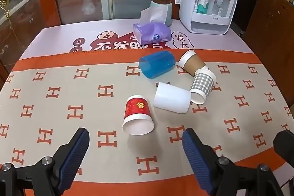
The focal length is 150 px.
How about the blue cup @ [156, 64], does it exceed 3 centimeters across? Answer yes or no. Yes.
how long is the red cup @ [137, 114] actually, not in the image ~10 centimeters.
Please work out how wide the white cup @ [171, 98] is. ~7 centimeters.
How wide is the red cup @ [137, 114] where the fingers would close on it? ~6 centimeters.
